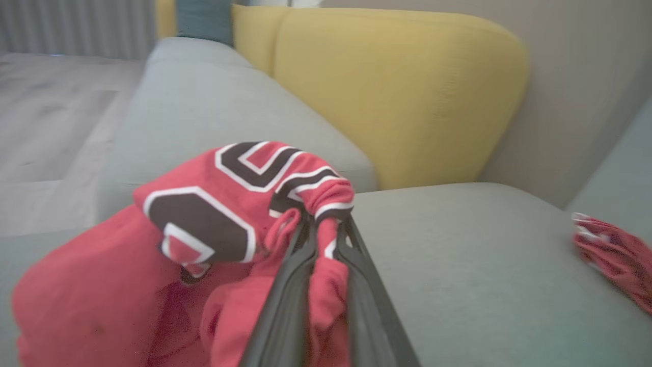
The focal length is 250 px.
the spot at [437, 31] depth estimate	52 cm
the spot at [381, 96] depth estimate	64 cm
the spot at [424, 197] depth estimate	43 cm
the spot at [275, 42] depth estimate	134 cm
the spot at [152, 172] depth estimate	39 cm
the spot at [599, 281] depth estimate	31 cm
